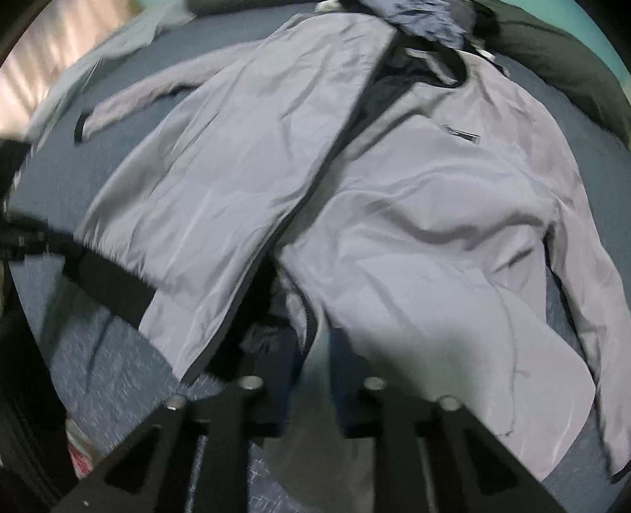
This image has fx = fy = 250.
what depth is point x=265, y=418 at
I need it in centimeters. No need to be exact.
7 cm
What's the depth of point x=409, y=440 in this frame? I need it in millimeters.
51 mm
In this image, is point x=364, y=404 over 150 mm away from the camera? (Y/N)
N
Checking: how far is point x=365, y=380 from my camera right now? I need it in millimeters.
80 mm
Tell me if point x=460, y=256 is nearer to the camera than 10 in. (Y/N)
Y
